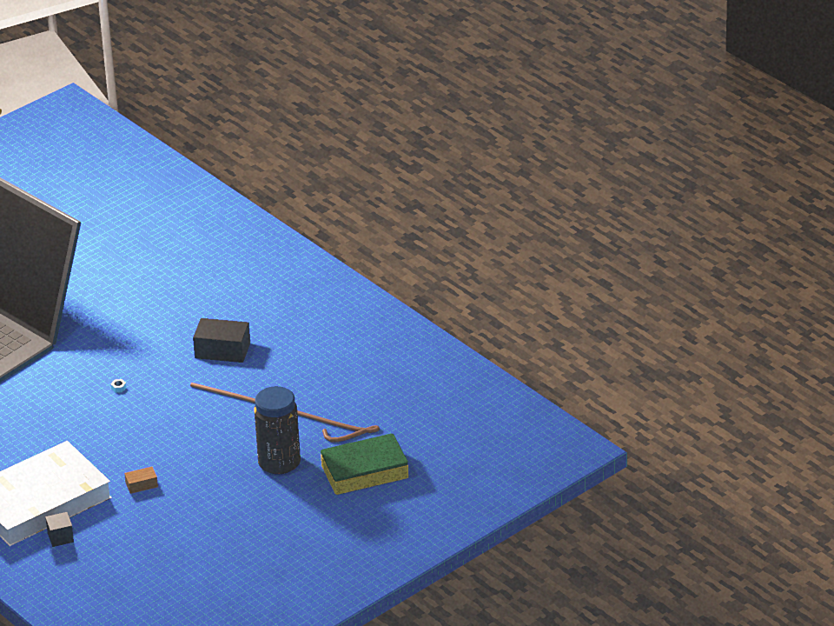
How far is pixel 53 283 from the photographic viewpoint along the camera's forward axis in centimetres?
533.1

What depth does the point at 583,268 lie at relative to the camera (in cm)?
653.8

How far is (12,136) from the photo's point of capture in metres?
5.824

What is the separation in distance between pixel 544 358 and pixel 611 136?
71.3 cm

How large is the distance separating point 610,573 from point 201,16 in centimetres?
191.9

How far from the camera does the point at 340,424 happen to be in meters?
5.181

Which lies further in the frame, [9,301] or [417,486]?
[9,301]

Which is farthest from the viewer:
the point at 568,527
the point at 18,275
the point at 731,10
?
the point at 731,10

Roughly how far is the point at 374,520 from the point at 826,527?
118.3cm

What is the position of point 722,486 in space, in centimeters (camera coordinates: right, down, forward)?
(51.9, 29.5, 602.6)

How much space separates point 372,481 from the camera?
506.7cm

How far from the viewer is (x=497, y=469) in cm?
509.6

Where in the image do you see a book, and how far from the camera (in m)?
(47, 490), 5.042 m

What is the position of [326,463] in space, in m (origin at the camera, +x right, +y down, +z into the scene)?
(-0.130, 0.216, 5.076)

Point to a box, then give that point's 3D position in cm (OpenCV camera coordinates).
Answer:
[221, 340], at (-29.2, 4.1, 529.7)

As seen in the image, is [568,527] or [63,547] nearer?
[63,547]

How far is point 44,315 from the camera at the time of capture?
535.2 cm

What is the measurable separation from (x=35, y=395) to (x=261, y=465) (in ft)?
1.292

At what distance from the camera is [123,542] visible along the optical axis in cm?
499.4
